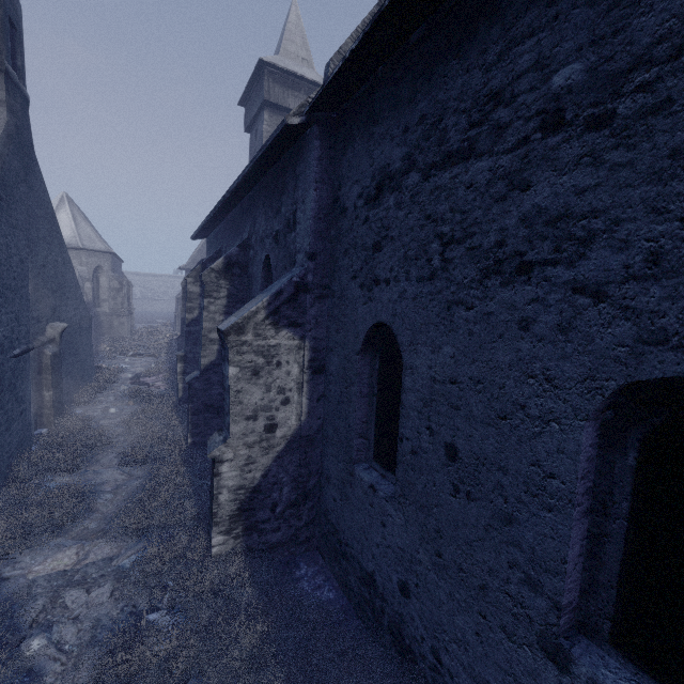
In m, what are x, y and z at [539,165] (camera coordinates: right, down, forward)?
(1.44, -1.29, 2.50)

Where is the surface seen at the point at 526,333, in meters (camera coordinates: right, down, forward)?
(1.40, -0.06, 2.60)

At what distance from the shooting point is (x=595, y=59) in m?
2.17

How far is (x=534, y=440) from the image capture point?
8.38ft

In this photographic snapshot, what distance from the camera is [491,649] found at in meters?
2.92

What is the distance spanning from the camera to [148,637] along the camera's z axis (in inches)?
163

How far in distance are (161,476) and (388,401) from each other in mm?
6138

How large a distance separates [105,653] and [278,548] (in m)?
2.55

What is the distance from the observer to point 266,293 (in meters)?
5.48

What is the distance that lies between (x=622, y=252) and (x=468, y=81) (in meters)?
2.12

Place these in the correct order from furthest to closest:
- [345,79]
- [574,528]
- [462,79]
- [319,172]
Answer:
[319,172]
[345,79]
[462,79]
[574,528]

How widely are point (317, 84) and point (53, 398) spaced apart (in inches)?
707

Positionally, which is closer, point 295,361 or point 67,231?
point 295,361

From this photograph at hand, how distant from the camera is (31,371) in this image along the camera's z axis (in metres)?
9.50

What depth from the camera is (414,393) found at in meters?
3.76

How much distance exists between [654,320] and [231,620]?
17.9ft

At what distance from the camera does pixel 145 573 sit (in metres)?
5.08

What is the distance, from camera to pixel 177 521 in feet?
21.2

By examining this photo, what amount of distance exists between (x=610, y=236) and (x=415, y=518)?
3199 mm

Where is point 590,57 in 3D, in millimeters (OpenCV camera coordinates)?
(1595, -1828, 2195)

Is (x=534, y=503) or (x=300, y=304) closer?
(x=534, y=503)

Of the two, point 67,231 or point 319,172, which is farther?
point 67,231

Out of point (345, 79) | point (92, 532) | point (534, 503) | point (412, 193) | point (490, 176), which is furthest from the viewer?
point (92, 532)
